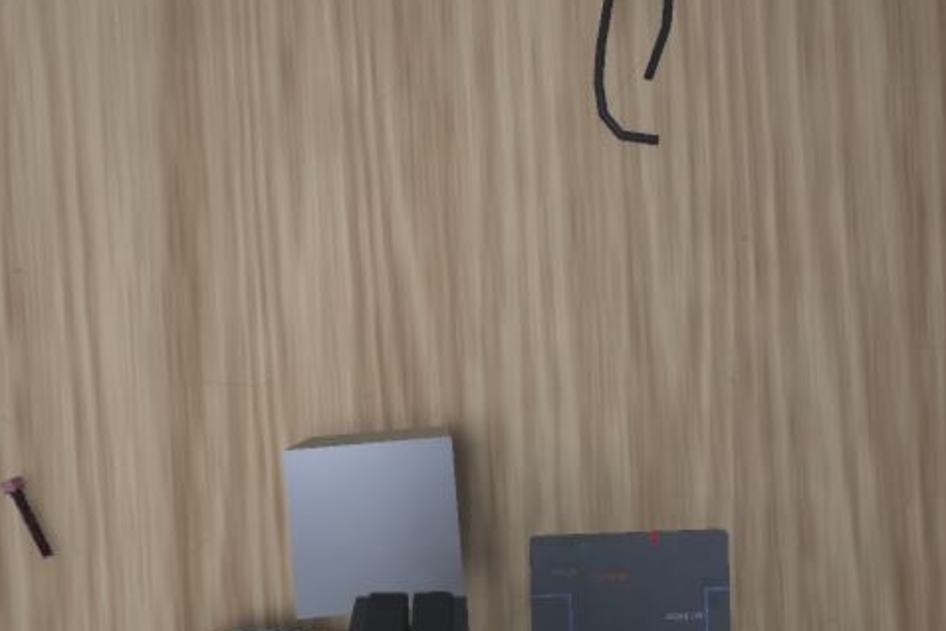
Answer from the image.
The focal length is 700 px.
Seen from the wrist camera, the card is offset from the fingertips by 8 centimetres to the right.
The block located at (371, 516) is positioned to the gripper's left.
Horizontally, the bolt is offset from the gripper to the left.
